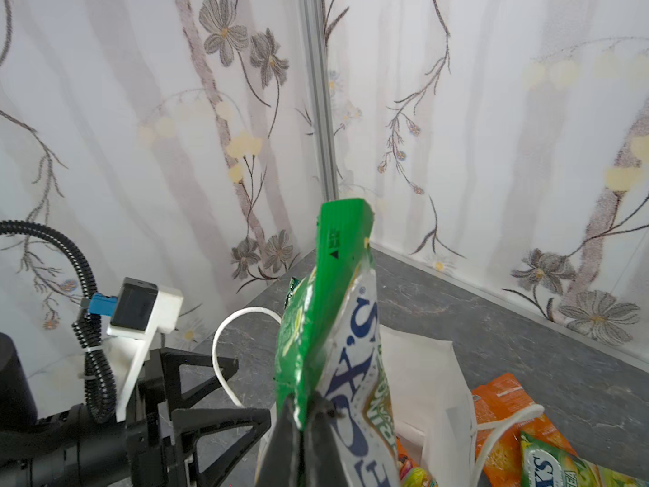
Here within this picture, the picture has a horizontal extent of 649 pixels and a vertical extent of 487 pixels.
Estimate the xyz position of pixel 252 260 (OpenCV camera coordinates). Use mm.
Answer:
(-180, 40, 759)

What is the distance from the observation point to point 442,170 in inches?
25.52

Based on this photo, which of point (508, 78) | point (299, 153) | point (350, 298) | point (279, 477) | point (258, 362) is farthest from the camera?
point (299, 153)

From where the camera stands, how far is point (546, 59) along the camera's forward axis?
462mm

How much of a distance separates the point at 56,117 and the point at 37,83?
1.62 inches

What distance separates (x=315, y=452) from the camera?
69 millimetres

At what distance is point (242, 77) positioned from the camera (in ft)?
1.898

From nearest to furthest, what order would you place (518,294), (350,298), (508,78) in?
(350,298) → (508,78) → (518,294)

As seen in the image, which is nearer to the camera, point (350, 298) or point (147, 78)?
point (350, 298)

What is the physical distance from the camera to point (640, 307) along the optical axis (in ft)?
1.781

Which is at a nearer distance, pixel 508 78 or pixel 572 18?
pixel 572 18

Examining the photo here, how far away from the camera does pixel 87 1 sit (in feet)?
1.238

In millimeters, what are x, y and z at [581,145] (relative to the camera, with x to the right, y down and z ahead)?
(383, -138, 488)

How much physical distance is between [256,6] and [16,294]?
1.960ft

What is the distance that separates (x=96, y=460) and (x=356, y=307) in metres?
0.242

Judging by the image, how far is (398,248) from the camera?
2.722 feet

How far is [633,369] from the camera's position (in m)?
0.542

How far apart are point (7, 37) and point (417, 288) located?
0.771m

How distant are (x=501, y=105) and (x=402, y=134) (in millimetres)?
185

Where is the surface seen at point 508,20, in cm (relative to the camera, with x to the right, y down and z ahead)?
(26.7, -30.6, 46.4)

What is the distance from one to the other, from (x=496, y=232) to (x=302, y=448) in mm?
666

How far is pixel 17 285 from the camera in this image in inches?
16.52
